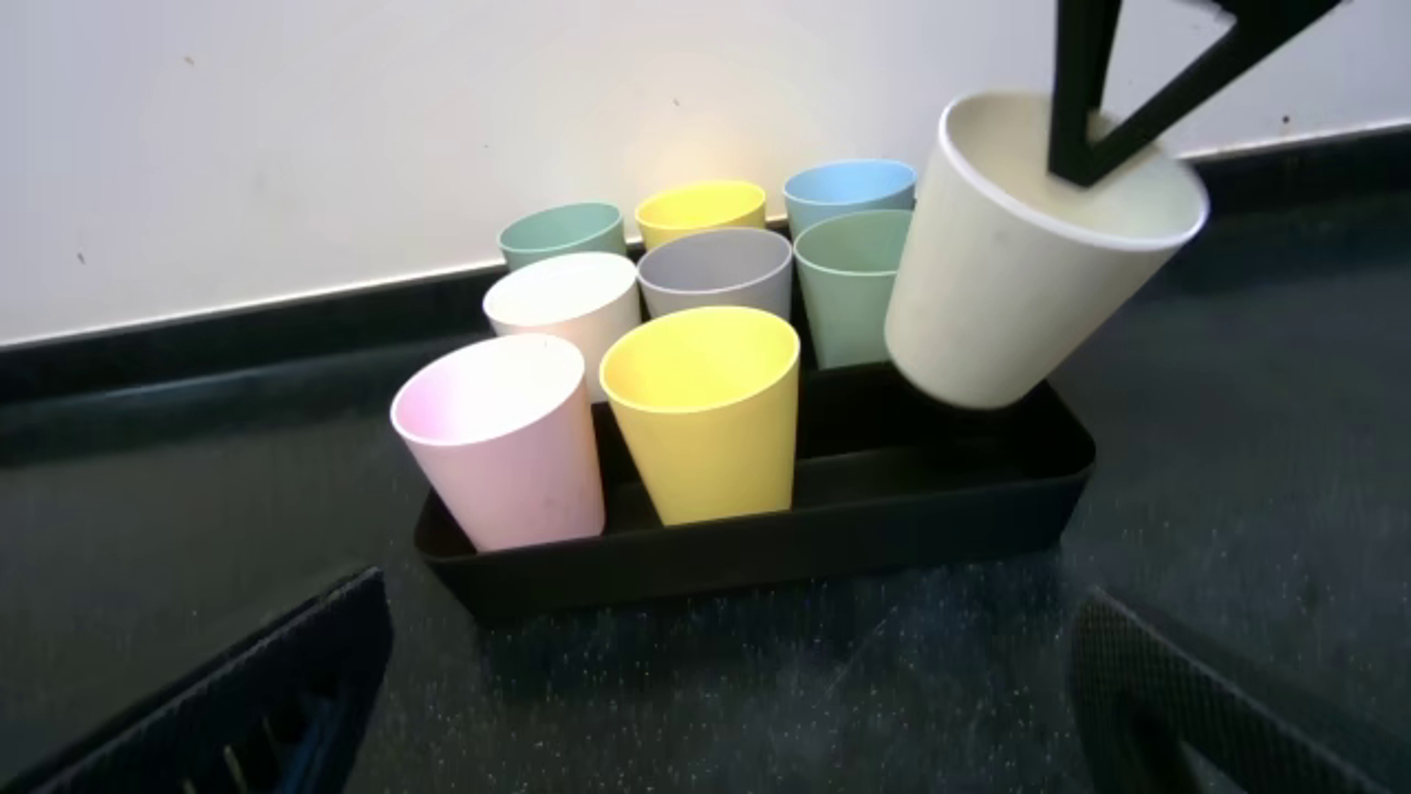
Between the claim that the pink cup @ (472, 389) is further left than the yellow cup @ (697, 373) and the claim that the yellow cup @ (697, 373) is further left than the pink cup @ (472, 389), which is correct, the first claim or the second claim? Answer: The first claim
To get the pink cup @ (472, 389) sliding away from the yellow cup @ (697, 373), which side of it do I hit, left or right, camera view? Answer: Right
